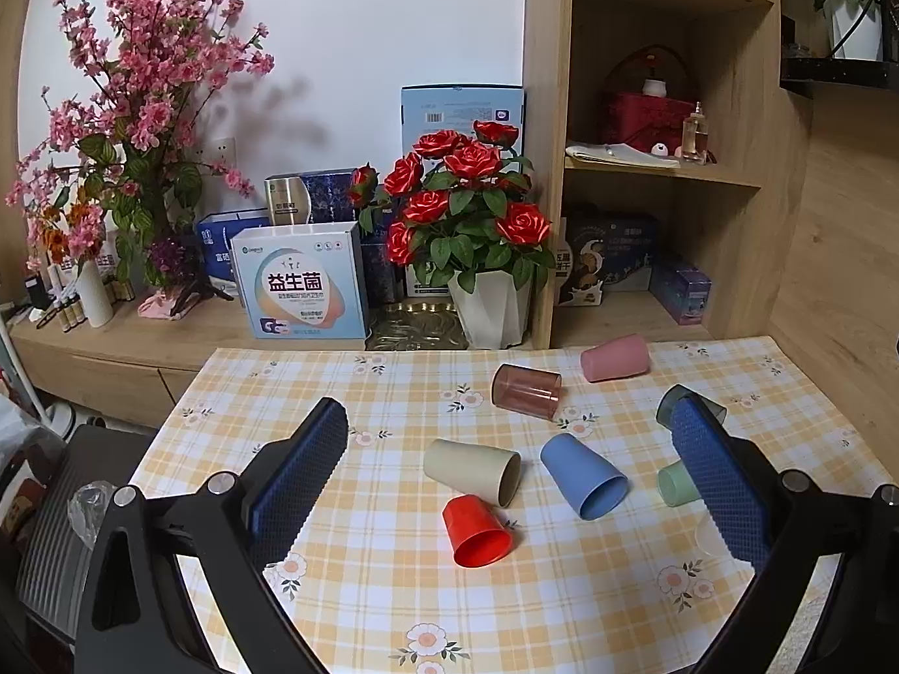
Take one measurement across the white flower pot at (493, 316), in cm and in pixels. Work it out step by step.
Physical size: about 13.2 cm
Edges: (457, 310), (527, 310)
Apparent size = 527 - 457 = 70 px
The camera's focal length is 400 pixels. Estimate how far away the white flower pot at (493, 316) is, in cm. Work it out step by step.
Depth = focal length * physical size / apparent size = 400 * 13.2 / 70 = 75.4 cm
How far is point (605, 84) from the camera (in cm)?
82.4
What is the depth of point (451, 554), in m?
0.37
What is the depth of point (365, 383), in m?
0.64
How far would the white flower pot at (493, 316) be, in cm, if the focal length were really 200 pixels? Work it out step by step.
Depth = focal length * physical size / apparent size = 200 * 13.2 / 70 = 37.7 cm
